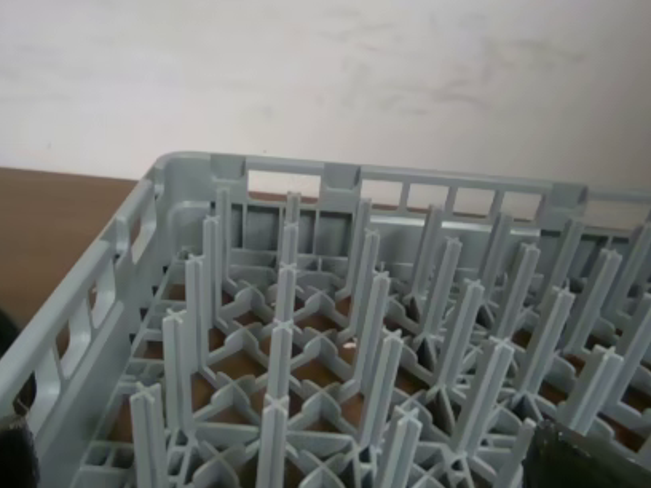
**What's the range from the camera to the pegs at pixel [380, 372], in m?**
0.27 m

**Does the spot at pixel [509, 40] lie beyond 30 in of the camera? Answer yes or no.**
no

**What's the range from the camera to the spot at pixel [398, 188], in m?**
0.57 m

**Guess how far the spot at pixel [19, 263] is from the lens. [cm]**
44 cm

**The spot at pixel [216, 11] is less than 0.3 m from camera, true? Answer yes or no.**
no

